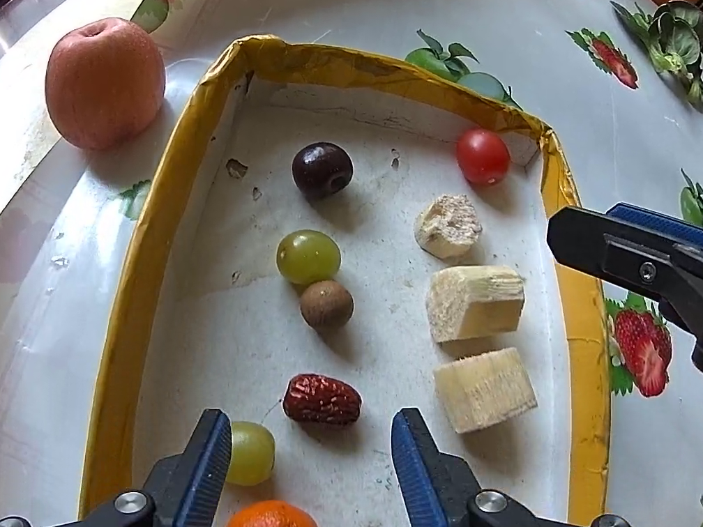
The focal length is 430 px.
### If the picture were gradually cropped from its right side, which of the apple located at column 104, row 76 or the green grape located at column 305, row 256 would survive longer?
a) the green grape b) the apple
b

### Swinging the camera to the left, is the apple lost from view earlier or later than the middle of the current shot?
a) later b) earlier
a

### Reading the picture upward from its lower edge, which comes last, the apple or the green grape located at column 305, row 256?
a) the apple b) the green grape
a

